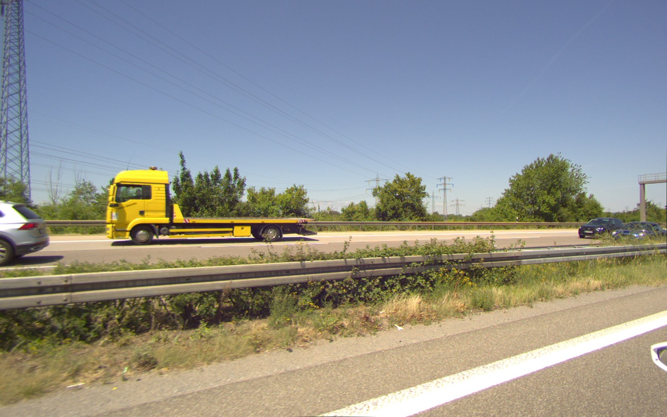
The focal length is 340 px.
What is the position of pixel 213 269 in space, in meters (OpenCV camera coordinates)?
(-1.58, 0.72, 4.41)

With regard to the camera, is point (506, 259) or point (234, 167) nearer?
point (506, 259)

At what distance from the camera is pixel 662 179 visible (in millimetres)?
51284

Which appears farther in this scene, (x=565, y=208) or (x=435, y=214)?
(x=565, y=208)

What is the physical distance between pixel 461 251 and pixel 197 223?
12.0 m

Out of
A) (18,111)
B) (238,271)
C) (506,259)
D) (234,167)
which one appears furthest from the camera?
(18,111)

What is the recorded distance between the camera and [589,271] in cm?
807

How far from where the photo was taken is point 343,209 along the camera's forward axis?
34.8 meters

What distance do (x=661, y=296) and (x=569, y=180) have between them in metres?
52.2

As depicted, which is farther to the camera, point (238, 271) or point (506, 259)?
point (506, 259)

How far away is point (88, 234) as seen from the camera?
9652mm

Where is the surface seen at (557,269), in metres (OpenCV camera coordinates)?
(5.24, 1.33, 8.09)

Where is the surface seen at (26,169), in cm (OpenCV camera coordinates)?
(-3457, -446, 3827)

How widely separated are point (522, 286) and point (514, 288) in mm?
219

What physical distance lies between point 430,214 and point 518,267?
28.3 m

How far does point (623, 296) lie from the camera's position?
622cm

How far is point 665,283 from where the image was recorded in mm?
7554

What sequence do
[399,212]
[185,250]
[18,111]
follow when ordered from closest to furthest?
1. [185,250]
2. [399,212]
3. [18,111]

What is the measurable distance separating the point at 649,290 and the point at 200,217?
48.8ft

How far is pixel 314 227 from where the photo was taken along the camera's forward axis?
19144 millimetres

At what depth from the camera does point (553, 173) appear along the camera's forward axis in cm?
4572

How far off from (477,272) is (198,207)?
1220 cm

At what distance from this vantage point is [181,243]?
14.1 metres
